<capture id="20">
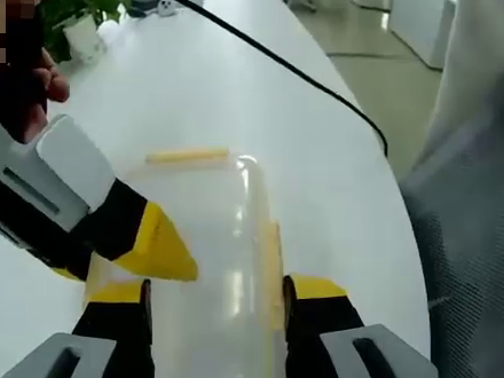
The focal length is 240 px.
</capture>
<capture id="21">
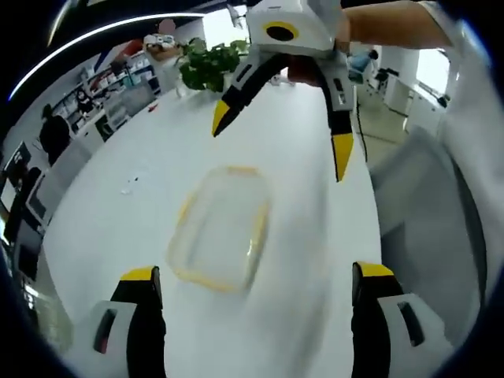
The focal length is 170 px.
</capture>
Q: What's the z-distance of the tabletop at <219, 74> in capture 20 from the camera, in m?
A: It's about 0.341 m away.
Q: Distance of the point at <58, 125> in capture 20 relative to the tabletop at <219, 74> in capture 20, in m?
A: About 0.324 m.
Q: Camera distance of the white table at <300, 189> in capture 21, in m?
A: It's about 0.319 m away.
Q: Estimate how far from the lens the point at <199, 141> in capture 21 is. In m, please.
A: 0.460 m from the camera.
